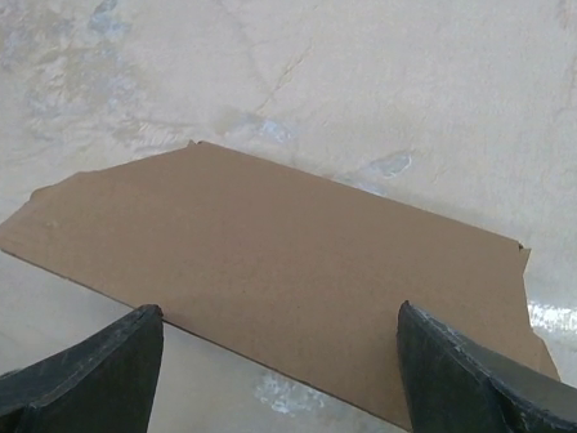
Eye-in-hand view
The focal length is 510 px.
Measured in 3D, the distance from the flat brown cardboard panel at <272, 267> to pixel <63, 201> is 0.085 m.
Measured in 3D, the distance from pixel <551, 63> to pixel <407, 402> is 0.260 m.
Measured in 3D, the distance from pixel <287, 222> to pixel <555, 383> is 0.121 m.
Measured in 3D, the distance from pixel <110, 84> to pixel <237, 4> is 0.106 m.
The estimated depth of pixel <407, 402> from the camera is 0.136 m.
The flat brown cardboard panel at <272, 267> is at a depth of 0.170 m.
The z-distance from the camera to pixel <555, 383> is 0.085 m.
